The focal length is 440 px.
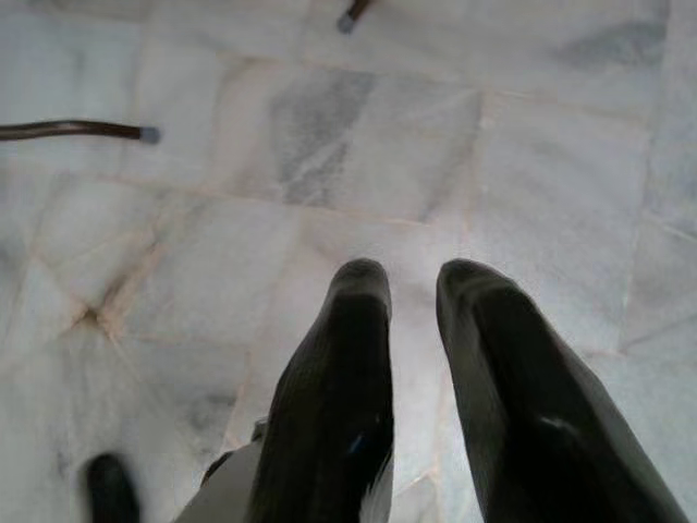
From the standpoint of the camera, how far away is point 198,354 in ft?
2.201

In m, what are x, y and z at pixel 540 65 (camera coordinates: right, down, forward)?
(0.337, -0.333, 0.759)

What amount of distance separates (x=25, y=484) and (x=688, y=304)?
3.358 feet

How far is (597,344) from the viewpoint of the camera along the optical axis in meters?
0.651

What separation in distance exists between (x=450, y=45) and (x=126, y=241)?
645mm

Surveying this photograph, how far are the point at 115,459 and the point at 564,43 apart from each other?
1.007 meters

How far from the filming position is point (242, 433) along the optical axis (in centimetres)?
64.7

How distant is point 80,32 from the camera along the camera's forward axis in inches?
33.50

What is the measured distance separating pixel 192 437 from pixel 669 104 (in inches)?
36.75

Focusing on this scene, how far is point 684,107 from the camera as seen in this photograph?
0.724 m

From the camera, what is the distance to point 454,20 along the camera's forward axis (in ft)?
2.572

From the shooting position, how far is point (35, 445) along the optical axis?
2.142 ft

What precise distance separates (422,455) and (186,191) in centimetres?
55.2

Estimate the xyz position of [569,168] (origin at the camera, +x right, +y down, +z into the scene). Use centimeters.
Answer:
(35.9, -14.4, 70.6)

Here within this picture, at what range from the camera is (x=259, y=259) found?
69.4 centimetres

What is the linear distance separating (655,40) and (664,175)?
0.847 ft

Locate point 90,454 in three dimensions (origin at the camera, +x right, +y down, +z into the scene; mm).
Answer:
(-381, 294, 648)

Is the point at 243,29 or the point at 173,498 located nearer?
the point at 173,498

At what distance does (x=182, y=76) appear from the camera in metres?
0.806
